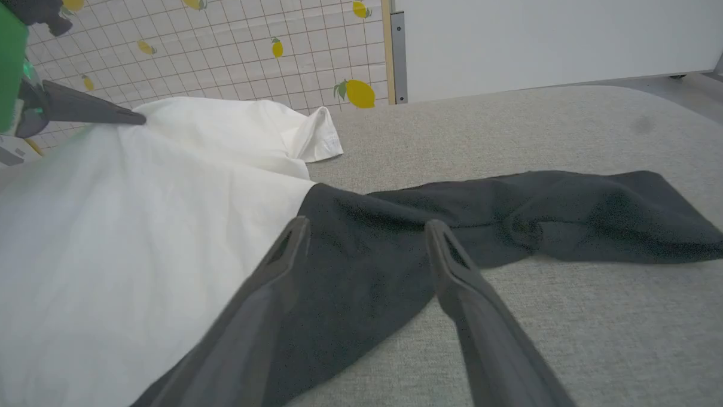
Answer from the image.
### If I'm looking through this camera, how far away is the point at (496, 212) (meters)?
Somewhere near 0.183 meters.

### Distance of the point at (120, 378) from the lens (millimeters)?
It's 148 millimeters away.

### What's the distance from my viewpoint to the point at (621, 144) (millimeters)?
Looks like 245 millimeters.

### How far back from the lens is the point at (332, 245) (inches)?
It's roughly 7.3 inches from the lens.

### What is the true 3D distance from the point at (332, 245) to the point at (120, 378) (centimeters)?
roughly 13.2 centimeters

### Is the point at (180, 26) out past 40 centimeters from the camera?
Yes.

